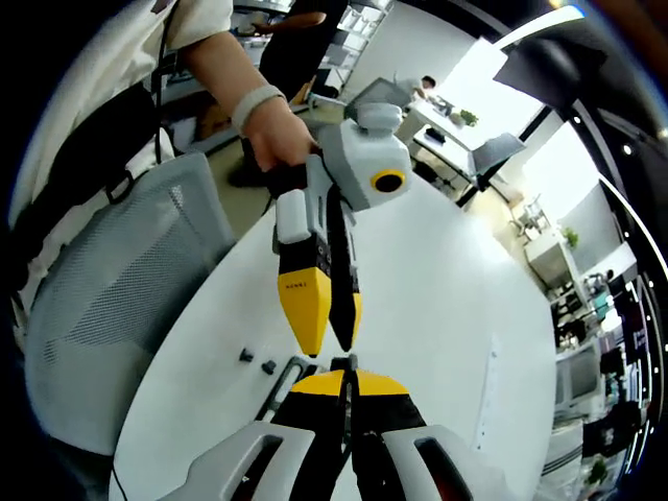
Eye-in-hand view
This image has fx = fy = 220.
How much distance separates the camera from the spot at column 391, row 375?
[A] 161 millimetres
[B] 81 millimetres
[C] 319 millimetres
C

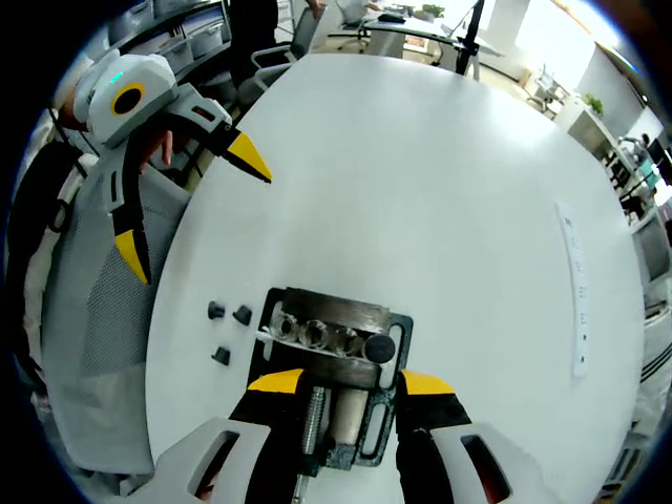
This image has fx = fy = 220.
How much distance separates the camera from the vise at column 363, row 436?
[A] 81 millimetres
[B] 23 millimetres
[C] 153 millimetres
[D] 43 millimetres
C

